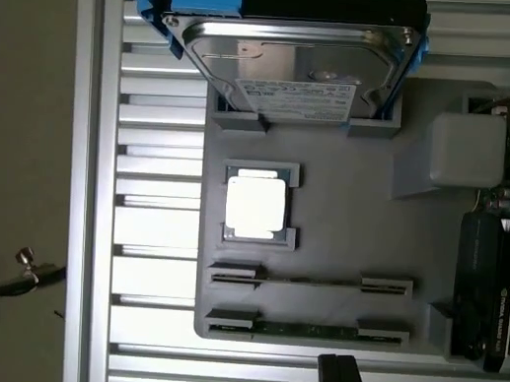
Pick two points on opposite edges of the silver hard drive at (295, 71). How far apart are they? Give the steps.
Real size ≈ 10.1 cm
Endpoints: (196, 66), (404, 77)
Size in the image = √((404 - 196)² + (77 - 66)²) = 208 px
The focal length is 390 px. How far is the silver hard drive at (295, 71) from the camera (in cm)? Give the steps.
Distance from the camera = focal length × real size / size in the image = 390 × 10.1 / 208 = 18.9 cm
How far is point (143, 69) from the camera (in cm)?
30.4
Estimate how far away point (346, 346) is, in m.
0.293
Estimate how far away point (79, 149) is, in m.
0.305
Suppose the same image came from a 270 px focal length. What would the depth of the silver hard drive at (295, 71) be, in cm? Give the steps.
Distance from the camera = focal length × real size / size in the image = 270 × 10.1 / 208 = 13.1 cm
